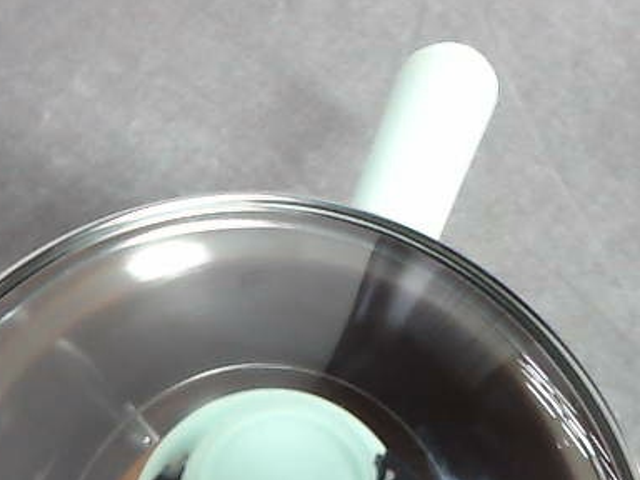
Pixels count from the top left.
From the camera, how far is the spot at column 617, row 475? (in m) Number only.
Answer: 0.162
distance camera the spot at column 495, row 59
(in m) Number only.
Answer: 0.399
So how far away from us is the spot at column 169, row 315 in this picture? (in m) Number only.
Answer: 0.179
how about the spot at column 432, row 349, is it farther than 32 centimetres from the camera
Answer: no
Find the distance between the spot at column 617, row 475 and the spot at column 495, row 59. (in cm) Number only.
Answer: 27.7
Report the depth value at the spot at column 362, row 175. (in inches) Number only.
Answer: 9.0
